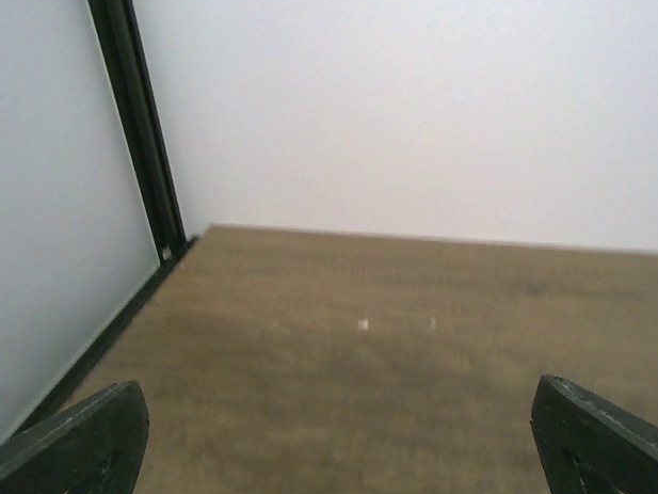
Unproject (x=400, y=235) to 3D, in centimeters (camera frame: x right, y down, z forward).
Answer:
(8.8, -1.4, 51.5)

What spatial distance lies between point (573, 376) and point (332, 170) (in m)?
0.314

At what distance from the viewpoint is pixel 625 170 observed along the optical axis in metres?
0.430

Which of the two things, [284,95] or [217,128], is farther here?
[217,128]

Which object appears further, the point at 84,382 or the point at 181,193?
the point at 181,193

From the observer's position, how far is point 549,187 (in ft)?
1.487

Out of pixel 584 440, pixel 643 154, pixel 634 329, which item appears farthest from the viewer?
pixel 643 154

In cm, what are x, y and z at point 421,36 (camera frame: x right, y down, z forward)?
(8.8, -19.9, 39.5)

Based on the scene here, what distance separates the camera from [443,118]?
17.07 inches

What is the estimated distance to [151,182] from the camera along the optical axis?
0.500m

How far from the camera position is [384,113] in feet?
1.443

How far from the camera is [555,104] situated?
40.8cm

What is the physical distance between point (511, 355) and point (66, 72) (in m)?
0.460

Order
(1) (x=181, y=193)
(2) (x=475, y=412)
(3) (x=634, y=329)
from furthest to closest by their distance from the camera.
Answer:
1. (1) (x=181, y=193)
2. (3) (x=634, y=329)
3. (2) (x=475, y=412)

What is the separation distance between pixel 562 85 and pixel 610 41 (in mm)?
50

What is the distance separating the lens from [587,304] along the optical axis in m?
0.394

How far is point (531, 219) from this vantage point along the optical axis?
47.7cm

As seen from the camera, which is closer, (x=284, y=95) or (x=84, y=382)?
(x=84, y=382)

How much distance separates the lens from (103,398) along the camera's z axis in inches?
3.21

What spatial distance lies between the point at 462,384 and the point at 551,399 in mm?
251

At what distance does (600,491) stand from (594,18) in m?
0.423

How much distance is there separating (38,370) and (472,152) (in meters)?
0.469

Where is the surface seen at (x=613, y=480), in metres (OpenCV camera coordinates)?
(0.047, 0.039, 0.067)
